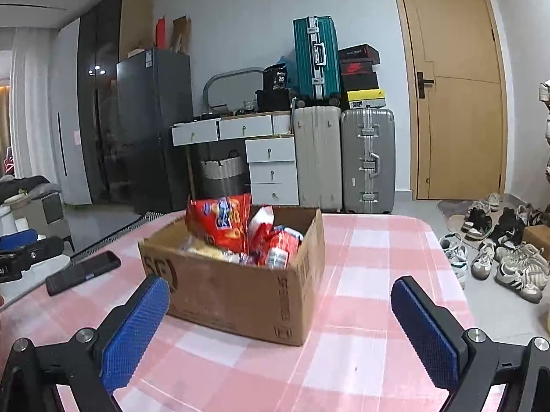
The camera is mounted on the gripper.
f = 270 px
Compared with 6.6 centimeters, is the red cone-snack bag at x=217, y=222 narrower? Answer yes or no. No
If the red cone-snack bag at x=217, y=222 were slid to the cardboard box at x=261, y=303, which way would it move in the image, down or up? Down
